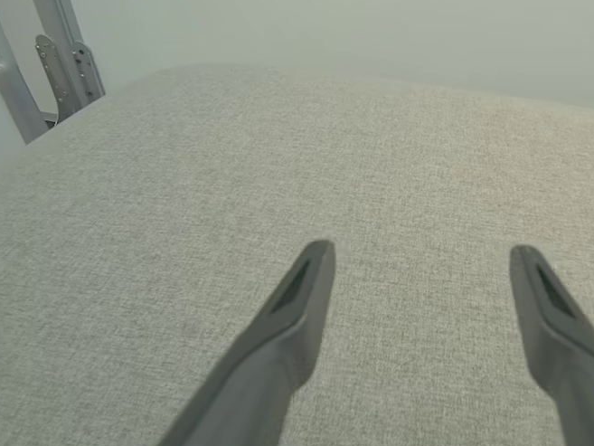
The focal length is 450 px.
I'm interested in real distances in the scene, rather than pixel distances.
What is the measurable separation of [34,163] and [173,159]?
94 mm

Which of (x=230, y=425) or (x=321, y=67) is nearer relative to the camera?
(x=230, y=425)

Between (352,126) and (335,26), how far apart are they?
421 millimetres

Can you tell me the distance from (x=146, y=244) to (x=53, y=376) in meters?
0.075

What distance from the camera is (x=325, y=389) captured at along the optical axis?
0.176 m

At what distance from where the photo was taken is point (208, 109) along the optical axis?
370 millimetres

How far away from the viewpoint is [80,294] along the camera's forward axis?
0.228 metres

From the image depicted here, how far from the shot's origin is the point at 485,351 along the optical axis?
0.178m

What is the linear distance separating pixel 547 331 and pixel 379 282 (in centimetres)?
14.2

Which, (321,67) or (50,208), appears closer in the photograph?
(50,208)

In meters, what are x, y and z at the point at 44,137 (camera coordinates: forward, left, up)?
(0.378, 0.184, 0.063)

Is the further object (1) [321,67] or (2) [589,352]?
(1) [321,67]

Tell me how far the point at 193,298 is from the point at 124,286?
0.112ft

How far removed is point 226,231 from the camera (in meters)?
0.251

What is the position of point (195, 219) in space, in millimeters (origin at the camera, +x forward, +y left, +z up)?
(261, 54, 2)

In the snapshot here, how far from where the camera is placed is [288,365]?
0.261 ft

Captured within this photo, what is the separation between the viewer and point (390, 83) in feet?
1.346

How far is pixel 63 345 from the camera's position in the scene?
208 millimetres

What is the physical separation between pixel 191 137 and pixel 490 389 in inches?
10.15

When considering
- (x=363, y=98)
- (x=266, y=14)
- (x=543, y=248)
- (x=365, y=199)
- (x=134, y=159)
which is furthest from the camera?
(x=266, y=14)

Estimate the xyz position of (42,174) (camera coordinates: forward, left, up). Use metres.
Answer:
(0.318, 0.157, 0.030)

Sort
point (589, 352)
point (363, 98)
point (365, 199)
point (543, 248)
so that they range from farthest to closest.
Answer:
point (363, 98), point (365, 199), point (543, 248), point (589, 352)

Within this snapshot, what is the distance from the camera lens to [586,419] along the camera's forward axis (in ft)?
0.186
